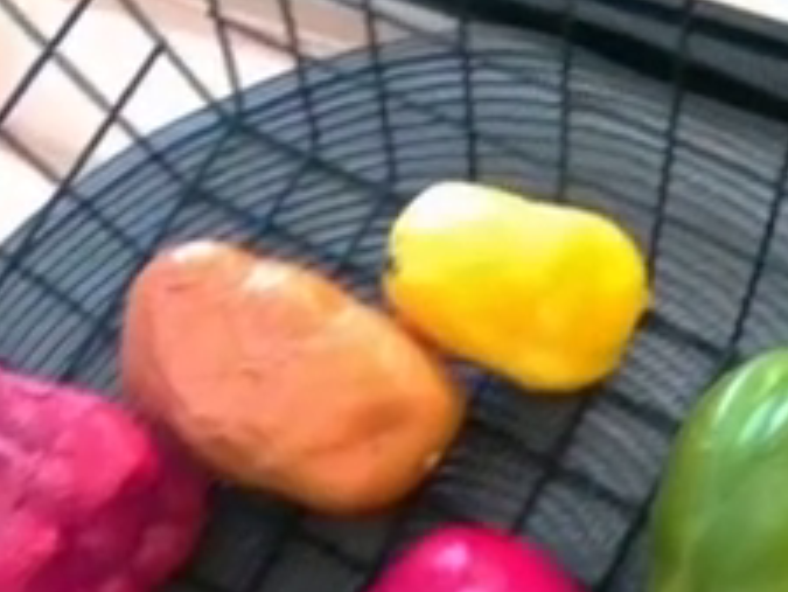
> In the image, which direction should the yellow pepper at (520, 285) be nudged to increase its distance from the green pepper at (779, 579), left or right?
left
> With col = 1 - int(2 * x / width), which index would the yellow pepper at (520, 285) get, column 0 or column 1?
column 0
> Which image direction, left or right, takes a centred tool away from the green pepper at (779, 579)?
left
